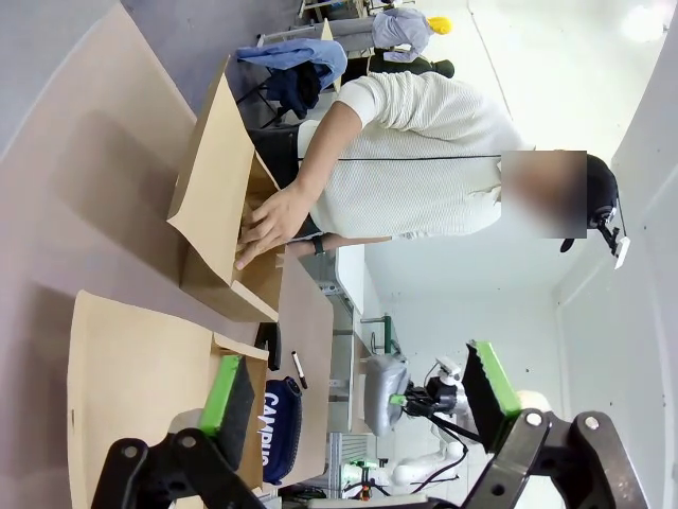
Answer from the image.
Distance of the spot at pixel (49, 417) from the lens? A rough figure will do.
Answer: 11 in.
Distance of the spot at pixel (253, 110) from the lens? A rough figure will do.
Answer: 97 in.
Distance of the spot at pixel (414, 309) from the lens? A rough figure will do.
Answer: 156 in.
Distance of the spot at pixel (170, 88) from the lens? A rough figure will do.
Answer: 20 in.
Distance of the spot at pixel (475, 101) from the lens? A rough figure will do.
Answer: 30 in.
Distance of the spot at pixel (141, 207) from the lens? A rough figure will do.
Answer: 18 in.
